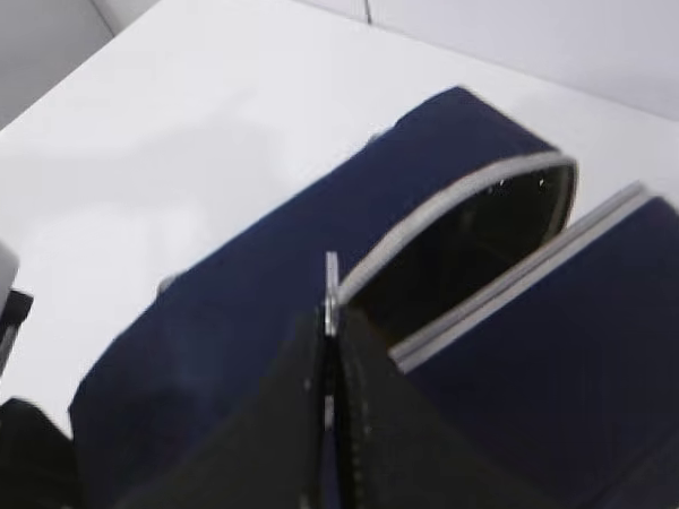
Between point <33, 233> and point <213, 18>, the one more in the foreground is point <33, 233>.
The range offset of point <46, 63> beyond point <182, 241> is 17.6 in.
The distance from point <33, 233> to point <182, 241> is 6.6 in.
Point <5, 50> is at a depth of 34.4 in.
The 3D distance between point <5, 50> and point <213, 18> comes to 17.0 in.
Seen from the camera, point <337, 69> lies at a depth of 22.5 in.
